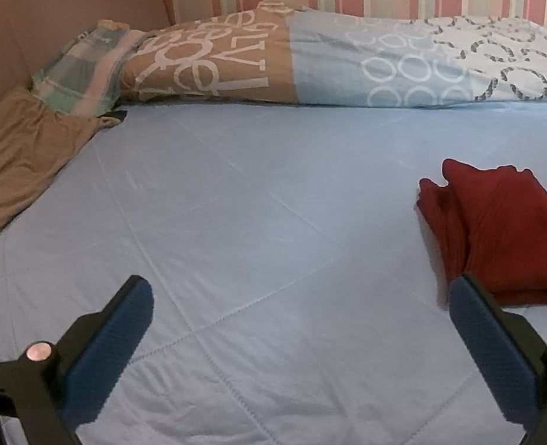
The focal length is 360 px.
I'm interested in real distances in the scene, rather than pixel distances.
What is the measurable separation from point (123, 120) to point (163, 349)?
2.656ft

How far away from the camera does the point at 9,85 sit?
86.0 cm

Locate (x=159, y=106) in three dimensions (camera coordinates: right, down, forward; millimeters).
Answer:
(-363, -350, 1055)

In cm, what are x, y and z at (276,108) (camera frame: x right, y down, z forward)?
(0.5, -30.9, 95.8)

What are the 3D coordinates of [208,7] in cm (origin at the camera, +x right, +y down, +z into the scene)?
(-37.7, -115.4, 171.5)

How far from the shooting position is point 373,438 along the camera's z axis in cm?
30.6

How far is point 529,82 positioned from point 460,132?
1.113 feet

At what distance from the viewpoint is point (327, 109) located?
0.924 metres

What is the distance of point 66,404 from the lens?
0.065 meters

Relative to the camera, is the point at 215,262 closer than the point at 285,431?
No

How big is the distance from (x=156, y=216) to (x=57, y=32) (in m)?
1.012

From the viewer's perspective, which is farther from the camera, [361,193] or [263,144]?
[263,144]

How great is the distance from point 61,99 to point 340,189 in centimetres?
98.2

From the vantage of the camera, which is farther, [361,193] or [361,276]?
[361,193]

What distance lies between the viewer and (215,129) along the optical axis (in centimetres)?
88.6

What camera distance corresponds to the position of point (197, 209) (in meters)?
0.625

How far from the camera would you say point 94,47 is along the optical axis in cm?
113.0

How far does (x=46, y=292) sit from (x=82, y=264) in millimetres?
79

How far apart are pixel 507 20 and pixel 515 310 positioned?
163.9 cm

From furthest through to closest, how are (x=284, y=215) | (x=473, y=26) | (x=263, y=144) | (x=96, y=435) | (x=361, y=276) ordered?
(x=473, y=26)
(x=263, y=144)
(x=284, y=215)
(x=361, y=276)
(x=96, y=435)

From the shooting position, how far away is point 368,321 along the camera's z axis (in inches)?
16.53

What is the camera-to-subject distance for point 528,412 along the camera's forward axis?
58 mm

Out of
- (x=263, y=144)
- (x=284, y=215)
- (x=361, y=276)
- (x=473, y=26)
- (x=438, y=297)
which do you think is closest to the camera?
(x=438, y=297)
